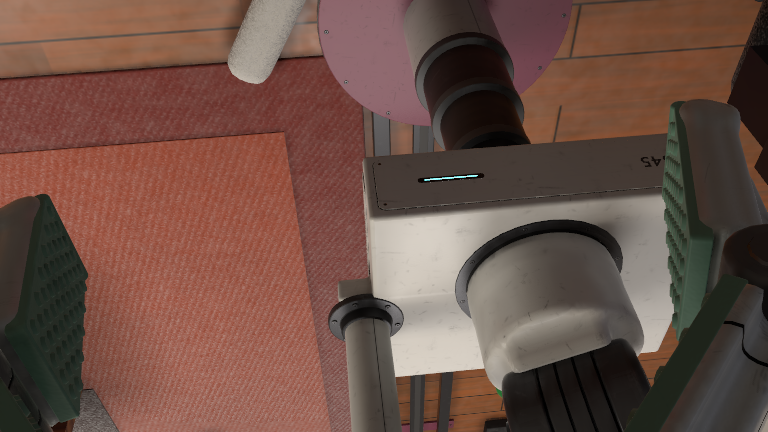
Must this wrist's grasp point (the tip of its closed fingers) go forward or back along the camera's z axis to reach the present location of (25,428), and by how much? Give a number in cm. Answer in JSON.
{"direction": "back", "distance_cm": 6.2}

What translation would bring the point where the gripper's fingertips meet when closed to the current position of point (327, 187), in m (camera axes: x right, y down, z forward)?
(-0.147, -0.072, 1.680)

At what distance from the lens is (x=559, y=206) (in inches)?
27.44

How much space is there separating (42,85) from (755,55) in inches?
56.10

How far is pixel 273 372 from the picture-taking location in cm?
242.6

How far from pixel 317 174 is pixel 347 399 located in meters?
1.154

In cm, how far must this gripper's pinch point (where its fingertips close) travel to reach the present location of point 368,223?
56.5

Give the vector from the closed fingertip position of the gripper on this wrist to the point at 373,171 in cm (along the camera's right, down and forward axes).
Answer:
(-0.6, -4.3, 57.6)

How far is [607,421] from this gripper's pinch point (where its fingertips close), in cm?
50.7

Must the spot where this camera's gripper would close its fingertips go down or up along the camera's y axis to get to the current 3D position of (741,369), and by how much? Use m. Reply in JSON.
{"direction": "down", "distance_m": 0.027}

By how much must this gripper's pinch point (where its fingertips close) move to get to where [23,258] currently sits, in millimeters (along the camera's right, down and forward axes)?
(-65, 14, -26)

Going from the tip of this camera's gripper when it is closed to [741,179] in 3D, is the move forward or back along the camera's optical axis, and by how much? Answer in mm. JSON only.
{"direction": "back", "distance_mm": 38}

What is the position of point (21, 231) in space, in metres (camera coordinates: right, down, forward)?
(-0.075, 0.003, 0.140)

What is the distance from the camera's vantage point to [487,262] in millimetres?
729

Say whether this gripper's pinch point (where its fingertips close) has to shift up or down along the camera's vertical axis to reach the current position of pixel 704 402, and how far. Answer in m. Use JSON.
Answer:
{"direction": "down", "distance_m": 0.029}

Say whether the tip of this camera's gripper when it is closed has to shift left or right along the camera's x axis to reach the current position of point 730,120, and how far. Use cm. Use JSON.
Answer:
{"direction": "right", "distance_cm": 7.5}

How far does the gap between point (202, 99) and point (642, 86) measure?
1092 mm

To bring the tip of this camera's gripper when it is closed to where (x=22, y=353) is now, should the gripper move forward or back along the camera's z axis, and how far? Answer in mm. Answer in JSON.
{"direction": "back", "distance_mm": 41}

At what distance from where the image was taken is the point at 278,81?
5.217 ft

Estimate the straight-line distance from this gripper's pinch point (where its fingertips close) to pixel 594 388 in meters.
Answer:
0.509
